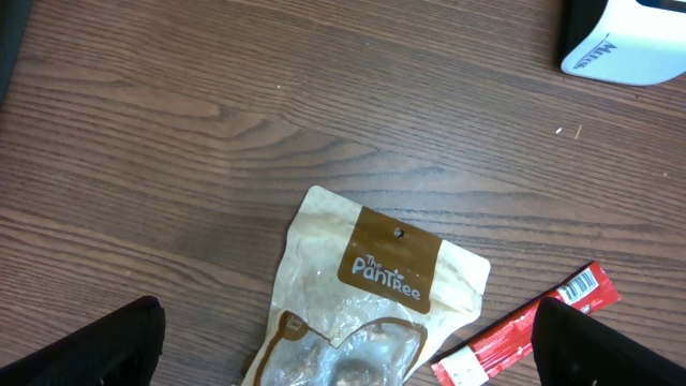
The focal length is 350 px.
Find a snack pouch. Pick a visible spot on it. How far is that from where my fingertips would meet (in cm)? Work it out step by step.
Where the fingertips would meet: pixel (341, 317), depth ≈ 9.5 cm
Snack pouch: pixel (369, 290), depth ≈ 24.1 cm
Ahead = object depth − fingertip depth = 24.1 − 9.5 = 14.6 cm
Right of the fingertips ≈ 1.8 cm
Down from the fingertips ≈ 3.2 cm
Straight-line distance = √(ahead² + right² + down²) = √(14.6² + 1.8² + 3.2²) = 15.1 cm
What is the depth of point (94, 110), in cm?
27.9
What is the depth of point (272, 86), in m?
0.286
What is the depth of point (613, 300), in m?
0.276
